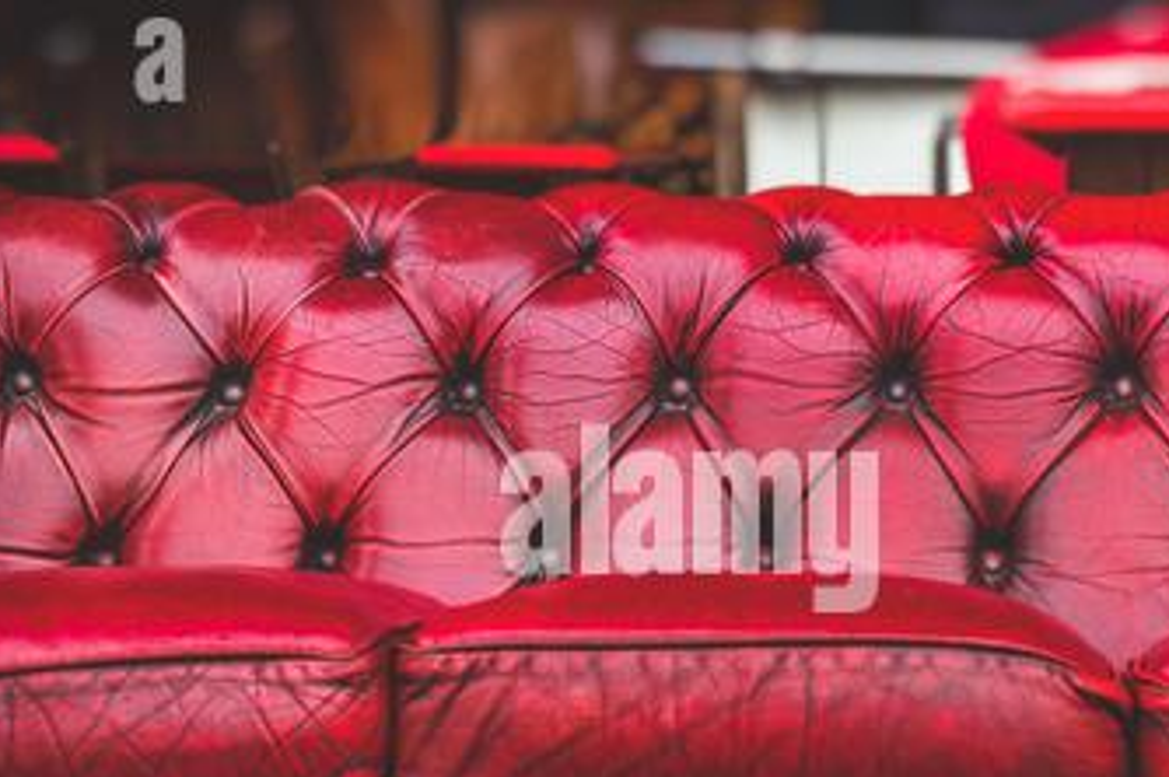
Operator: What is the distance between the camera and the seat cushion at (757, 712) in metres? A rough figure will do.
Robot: about 1.8 metres
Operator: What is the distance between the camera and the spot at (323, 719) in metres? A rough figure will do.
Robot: about 1.8 metres
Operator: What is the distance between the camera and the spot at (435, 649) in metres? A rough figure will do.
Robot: about 1.8 metres
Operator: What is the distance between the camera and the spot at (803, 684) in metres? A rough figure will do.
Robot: about 1.8 metres
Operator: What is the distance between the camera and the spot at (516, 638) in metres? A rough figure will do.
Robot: about 1.8 metres
